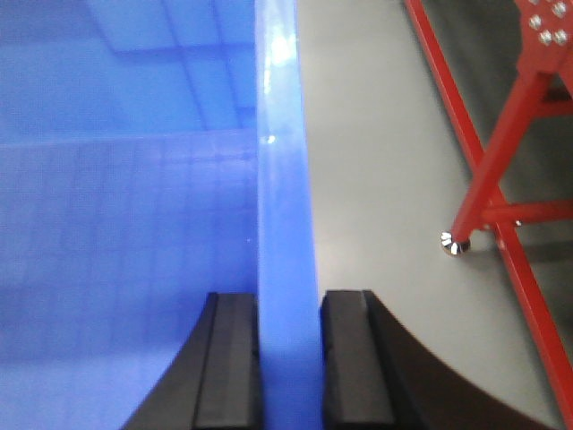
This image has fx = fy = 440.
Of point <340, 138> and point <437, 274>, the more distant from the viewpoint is point <340, 138>.
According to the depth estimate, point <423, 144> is 1.428 m from the camera.
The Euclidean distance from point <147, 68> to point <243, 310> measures 0.201 m.
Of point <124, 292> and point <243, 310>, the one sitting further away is point <124, 292>.
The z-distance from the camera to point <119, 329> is 0.267 m.
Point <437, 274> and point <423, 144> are 0.448 m apart.
